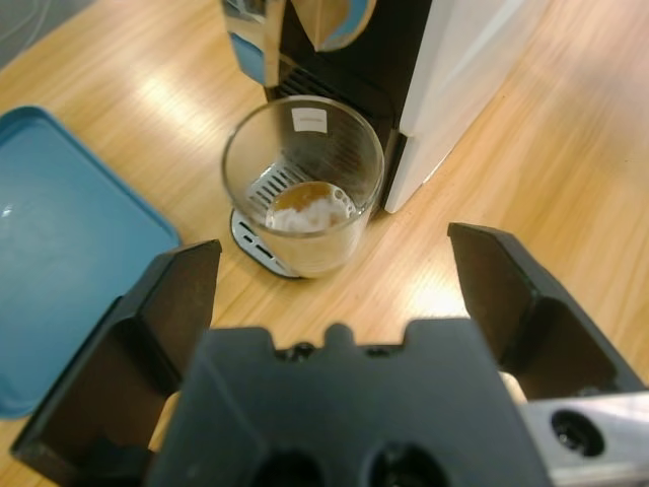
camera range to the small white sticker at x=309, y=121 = 6.0 inches
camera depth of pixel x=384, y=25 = 3.8 inches
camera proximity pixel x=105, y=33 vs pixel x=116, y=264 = Pixel x=116, y=264
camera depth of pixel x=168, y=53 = 11.7 inches
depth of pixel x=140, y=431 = 2.9 inches
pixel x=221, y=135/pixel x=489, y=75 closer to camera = Pixel x=489, y=75
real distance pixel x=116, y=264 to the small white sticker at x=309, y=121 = 7.3 inches
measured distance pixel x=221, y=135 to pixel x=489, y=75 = 8.4 inches
